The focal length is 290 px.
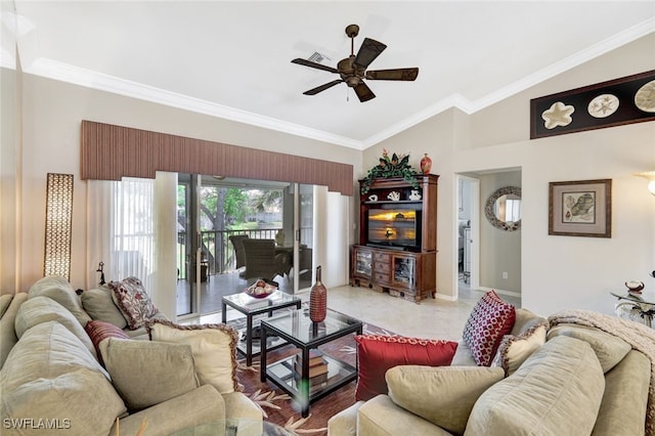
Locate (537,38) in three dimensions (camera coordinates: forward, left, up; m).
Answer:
(3.38, -2.45, 2.09)

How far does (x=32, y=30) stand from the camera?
2.47m

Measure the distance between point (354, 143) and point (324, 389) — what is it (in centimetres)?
457

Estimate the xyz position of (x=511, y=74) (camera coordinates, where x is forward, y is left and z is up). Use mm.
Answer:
(4051, -2562, 2005)

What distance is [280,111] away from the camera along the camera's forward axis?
4.28 metres

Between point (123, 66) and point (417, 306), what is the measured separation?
477 cm

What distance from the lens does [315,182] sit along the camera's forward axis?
508cm

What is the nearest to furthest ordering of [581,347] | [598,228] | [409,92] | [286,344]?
[581,347], [286,344], [598,228], [409,92]

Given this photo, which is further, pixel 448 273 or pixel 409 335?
pixel 448 273

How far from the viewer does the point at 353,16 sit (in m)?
2.73

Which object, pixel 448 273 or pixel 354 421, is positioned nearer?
pixel 354 421

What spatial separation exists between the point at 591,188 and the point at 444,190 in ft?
5.92

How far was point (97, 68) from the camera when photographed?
2984mm

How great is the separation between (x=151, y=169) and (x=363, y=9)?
2850mm

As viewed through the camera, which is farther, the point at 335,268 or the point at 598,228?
the point at 335,268

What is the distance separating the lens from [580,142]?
3.63 m

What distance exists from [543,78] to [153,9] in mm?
4741

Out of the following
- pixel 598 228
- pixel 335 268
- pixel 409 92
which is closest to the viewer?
pixel 598 228

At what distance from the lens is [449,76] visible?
3.96 metres

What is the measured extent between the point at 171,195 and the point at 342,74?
8.14 ft

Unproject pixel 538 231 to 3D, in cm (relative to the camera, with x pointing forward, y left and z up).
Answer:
(396, -288, -19)

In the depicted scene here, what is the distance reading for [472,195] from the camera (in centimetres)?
546

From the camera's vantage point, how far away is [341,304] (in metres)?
4.48
